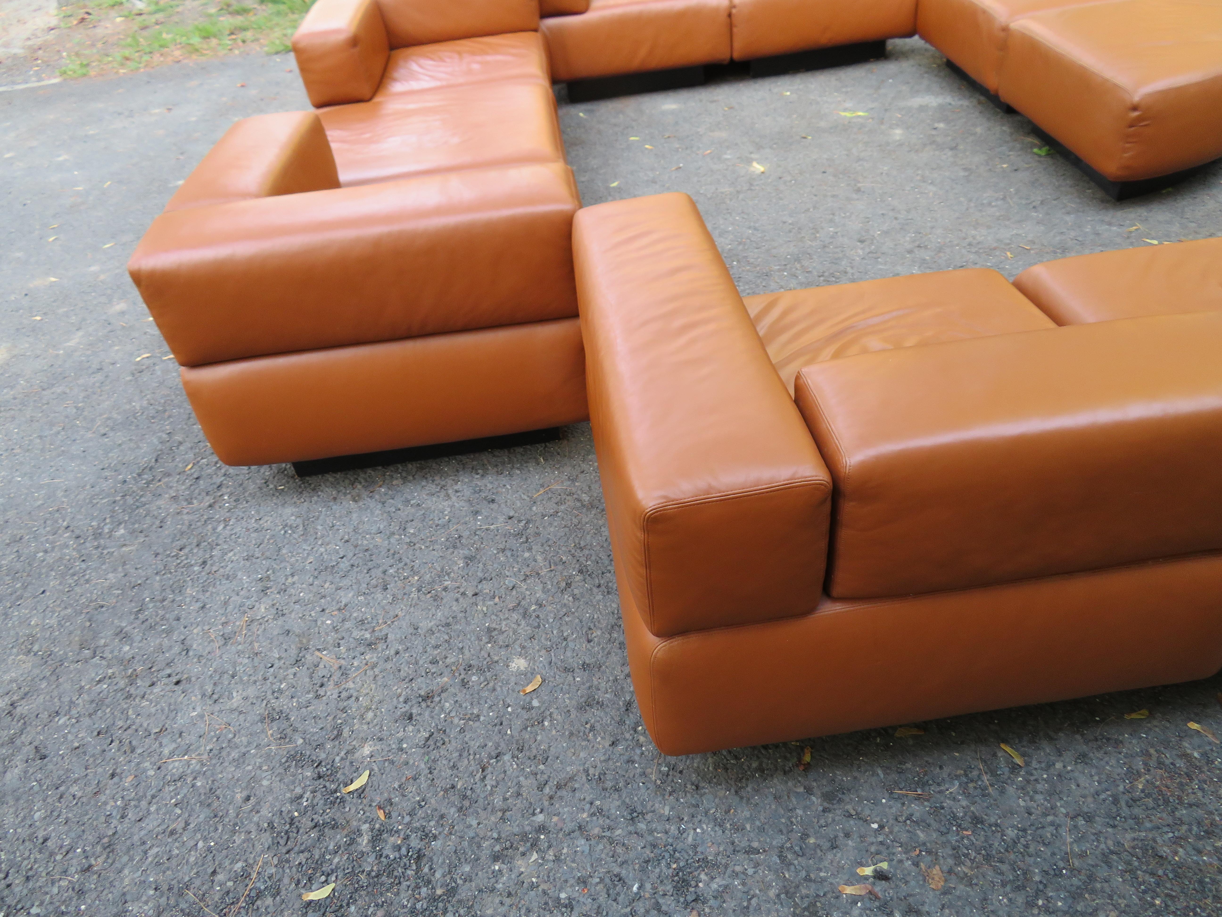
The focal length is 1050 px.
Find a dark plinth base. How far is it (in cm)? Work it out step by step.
Pixel: (423, 451)
Endpoints: (293, 468), (557, 434)
Span in pixels = √((557 - 293)² + (468 - 434)²) = 266 px
Real span ≈ 59.4 cm
Distance from the camera = focal length · real span / span in pixels = 1050 · 59.4 / 266 = 234.5 cm
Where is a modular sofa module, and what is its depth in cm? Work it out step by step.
Pixel: (363, 300)
Endpoints: (132, 274), (576, 322)
Span in pixels = √((576 - 132)² + (322 - 274)²) = 447 px
Real span ≈ 88.8 cm
Distance from the camera = focal length · real span / span in pixels = 1050 · 88.8 / 447 = 208.6 cm
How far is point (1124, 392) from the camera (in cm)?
140.7
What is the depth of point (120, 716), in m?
1.89
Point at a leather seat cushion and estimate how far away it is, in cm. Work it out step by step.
Pixel: (887, 314)
Endpoints: (758, 329), (1029, 302)
Span in pixels = √((1029 - 758)² + (329 - 302)²) = 272 px
Real span ≈ 50.5 cm
Distance from the camera = focal length · real span / span in pixels = 1050 · 50.5 / 272 = 194.9 cm
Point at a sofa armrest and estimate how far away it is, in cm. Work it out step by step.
Pixel: (363, 263)
Endpoints: (139, 289), (568, 237)
Span in pixels = √((568 - 139)² + (289 - 237)²) = 432 px
Real span ≈ 83.7 cm
Distance from the camera = focal length · real span / span in pixels = 1050 · 83.7 / 432 = 203.4 cm
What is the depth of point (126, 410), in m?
2.62
